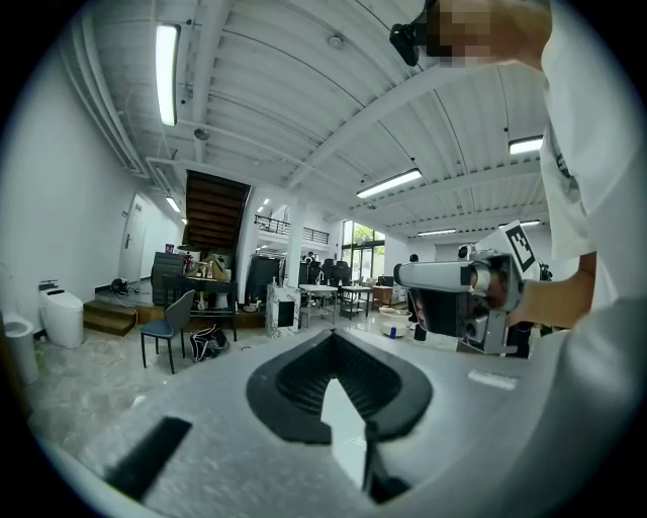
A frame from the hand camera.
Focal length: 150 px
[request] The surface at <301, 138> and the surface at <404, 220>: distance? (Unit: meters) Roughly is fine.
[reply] The distance is about 3.88m.
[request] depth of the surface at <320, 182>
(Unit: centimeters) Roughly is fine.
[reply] Somewhere near 295cm.
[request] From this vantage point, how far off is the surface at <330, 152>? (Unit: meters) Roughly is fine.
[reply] Its depth is about 1.87m.
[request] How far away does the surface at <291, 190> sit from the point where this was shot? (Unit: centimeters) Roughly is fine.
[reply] Maybe 302cm.
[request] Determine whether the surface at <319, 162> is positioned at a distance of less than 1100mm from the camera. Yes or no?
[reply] No
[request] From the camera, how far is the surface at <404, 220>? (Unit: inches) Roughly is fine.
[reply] I'd estimate 174in.
